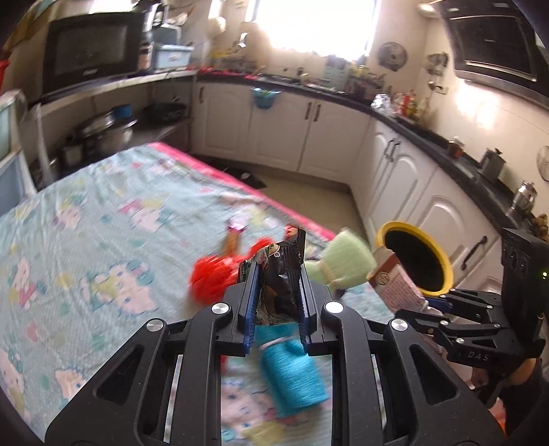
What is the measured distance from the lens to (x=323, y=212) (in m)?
1.462

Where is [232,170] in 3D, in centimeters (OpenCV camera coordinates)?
(-32.3, -40.3, 159.8)

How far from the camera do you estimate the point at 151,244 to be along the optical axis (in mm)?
296

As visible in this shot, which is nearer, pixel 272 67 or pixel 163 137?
pixel 163 137

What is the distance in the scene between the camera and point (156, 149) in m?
0.536

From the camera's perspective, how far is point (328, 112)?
1.285 meters

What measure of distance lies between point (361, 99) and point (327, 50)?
0.559 metres

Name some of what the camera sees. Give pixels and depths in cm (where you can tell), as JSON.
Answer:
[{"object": "red mesh ball", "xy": [211, 277]}, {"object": "Hello Kitty tablecloth", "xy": [83, 239]}, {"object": "blue towel roll", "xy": [291, 371], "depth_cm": 17.4}]

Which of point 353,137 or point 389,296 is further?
point 353,137

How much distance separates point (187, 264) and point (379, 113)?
1367 millimetres

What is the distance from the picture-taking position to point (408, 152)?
2.721ft

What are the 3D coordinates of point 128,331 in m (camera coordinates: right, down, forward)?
(-0.174, 0.132, 0.188)

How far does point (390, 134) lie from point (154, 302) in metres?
1.272

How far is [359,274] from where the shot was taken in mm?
259

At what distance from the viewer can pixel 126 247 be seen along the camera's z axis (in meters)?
0.277

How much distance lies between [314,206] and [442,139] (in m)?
0.972

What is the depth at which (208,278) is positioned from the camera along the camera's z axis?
233 millimetres
